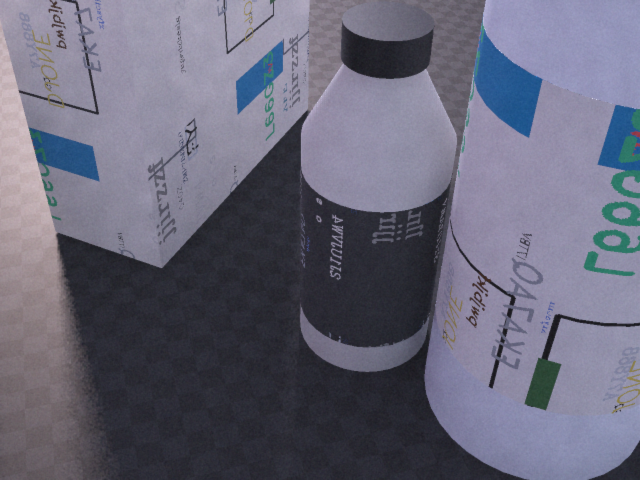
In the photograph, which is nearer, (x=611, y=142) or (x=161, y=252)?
(x=611, y=142)

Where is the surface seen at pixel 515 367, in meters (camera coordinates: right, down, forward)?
(0.064, 0.042, 0.252)

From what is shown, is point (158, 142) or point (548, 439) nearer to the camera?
point (548, 439)

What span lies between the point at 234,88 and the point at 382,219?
147mm

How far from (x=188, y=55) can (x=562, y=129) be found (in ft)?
0.617

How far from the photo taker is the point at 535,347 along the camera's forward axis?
242 millimetres

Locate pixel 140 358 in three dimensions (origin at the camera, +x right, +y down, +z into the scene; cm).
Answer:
(-7.5, 5.0, 32.3)

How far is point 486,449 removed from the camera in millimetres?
283

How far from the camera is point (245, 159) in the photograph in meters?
0.416

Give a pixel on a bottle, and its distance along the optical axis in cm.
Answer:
(374, 193), 26.1 cm

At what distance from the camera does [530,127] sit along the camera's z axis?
203mm

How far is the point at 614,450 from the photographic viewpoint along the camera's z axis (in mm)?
276

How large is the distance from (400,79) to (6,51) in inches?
14.91

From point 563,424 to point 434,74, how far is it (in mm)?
311

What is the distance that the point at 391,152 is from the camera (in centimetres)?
25.5

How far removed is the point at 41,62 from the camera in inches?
12.47

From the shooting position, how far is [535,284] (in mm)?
228

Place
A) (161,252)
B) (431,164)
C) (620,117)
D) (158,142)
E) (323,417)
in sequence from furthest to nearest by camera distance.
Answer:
1. (161,252)
2. (158,142)
3. (323,417)
4. (431,164)
5. (620,117)
